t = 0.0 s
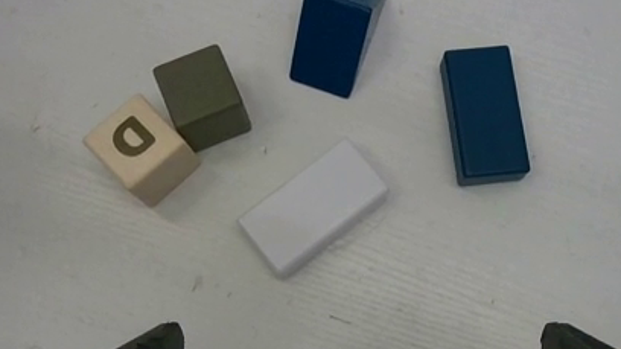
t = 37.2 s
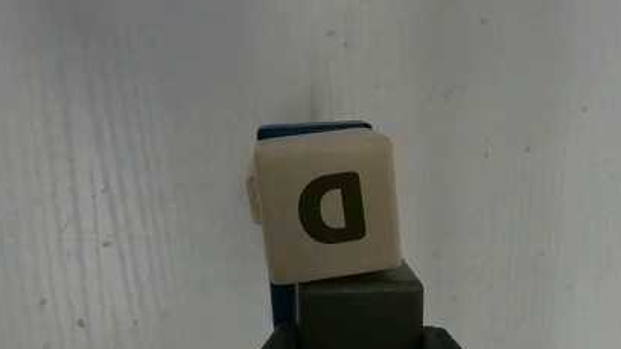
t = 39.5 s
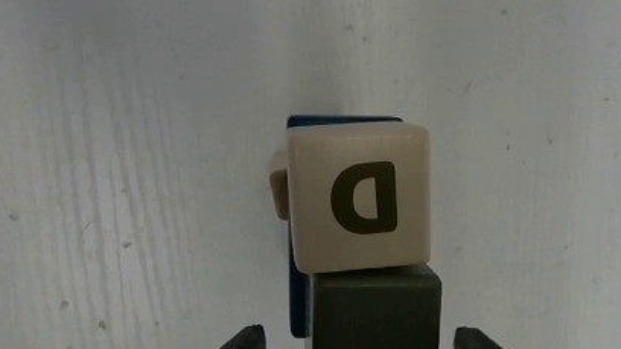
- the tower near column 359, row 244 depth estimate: 13 centimetres.
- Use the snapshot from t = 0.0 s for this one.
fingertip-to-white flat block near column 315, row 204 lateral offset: Left by 2 centimetres.
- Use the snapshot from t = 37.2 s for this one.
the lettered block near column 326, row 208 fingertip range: 3 centimetres.
